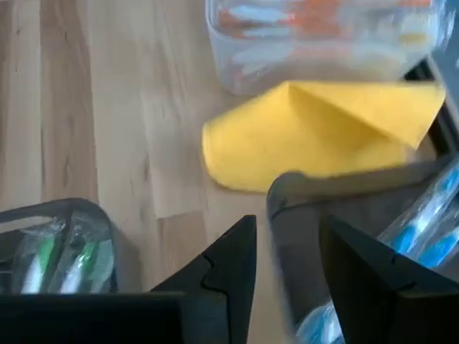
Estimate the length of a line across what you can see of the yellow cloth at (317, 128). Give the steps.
Real size ≈ 21.2 cm
Endpoints: (203, 151), (442, 103)
Apparent size = sqrt((442 - 203)^2 + (151 - 103)^2) = 244 px
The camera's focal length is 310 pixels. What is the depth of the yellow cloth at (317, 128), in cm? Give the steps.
Depth = focal length * real size / apparent size = 310 * 21.2 / 244 = 26.9 cm
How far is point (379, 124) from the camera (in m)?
0.267
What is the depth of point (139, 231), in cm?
25.2
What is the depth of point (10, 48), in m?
0.292
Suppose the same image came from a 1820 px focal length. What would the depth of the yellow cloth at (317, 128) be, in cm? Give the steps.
Depth = focal length * real size / apparent size = 1820 * 21.2 / 244 = 158.1 cm
